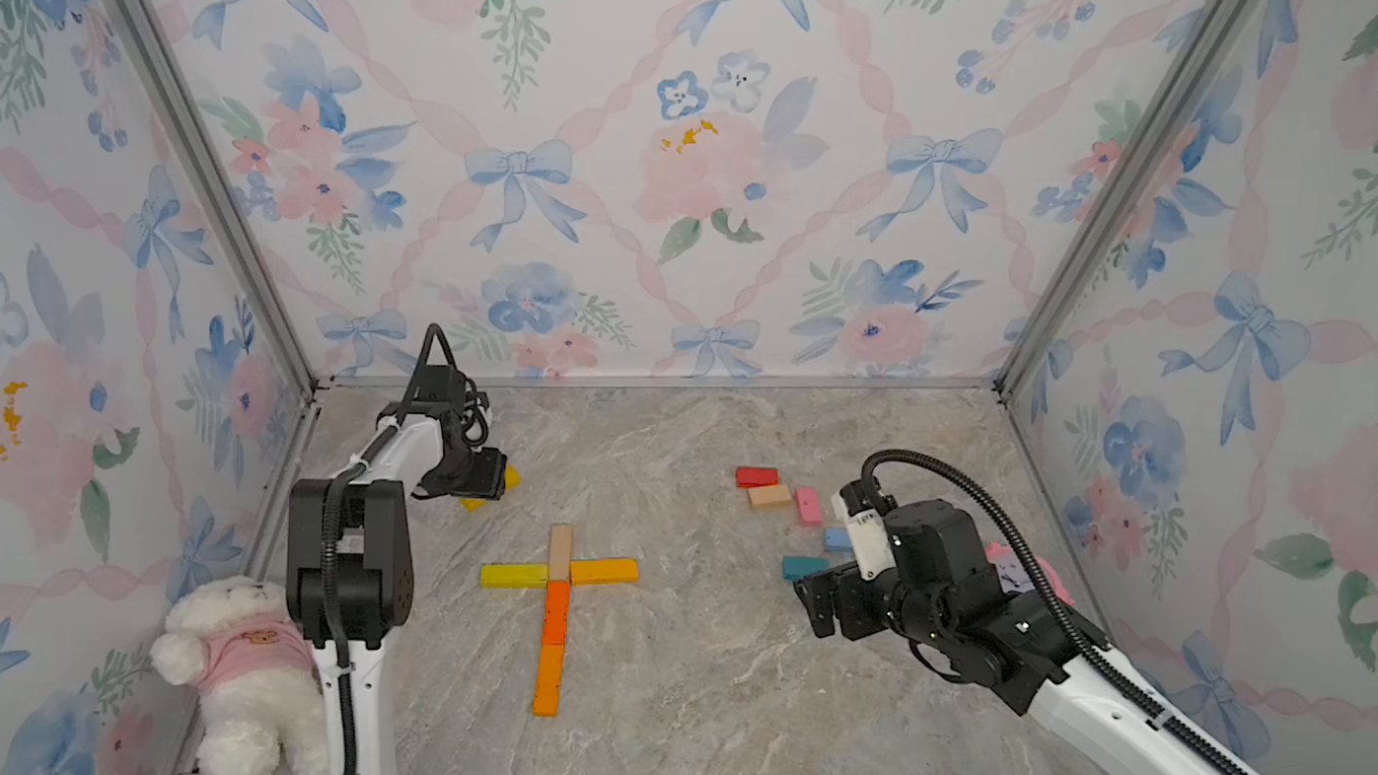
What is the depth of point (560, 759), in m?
0.849
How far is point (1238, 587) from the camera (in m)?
0.812
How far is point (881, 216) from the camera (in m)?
1.032
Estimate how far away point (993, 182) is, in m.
0.989
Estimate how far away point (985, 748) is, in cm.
86.0
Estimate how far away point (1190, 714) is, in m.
0.879
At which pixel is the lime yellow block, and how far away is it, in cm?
(488, 576), 98.3 cm
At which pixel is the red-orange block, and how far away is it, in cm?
(555, 609), 96.7 cm
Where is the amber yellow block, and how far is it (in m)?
(581, 573), 0.989 m
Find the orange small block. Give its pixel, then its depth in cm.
(548, 688), 89.6 cm
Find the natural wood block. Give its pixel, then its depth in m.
(560, 544), 1.017 m
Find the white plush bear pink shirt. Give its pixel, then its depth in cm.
(255, 674), 81.2 cm
